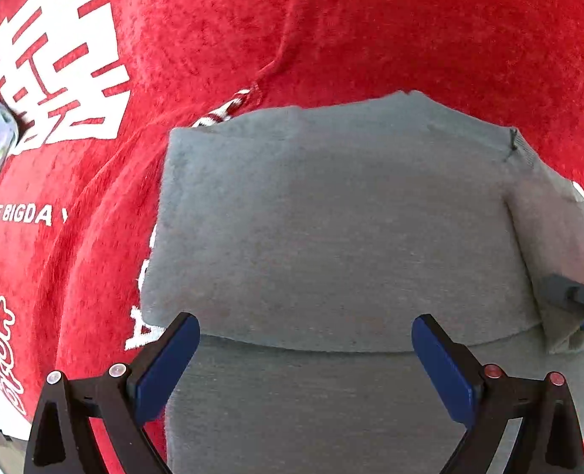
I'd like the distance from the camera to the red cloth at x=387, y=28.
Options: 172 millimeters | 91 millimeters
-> 172 millimeters
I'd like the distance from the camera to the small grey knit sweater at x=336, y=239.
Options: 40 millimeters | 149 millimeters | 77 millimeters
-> 149 millimeters
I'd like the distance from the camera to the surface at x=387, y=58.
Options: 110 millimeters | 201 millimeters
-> 201 millimeters
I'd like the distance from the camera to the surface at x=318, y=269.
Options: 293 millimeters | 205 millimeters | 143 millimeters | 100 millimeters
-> 143 millimeters
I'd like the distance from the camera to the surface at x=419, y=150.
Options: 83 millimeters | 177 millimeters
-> 177 millimeters
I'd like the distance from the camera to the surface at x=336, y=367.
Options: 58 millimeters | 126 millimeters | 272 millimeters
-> 126 millimeters
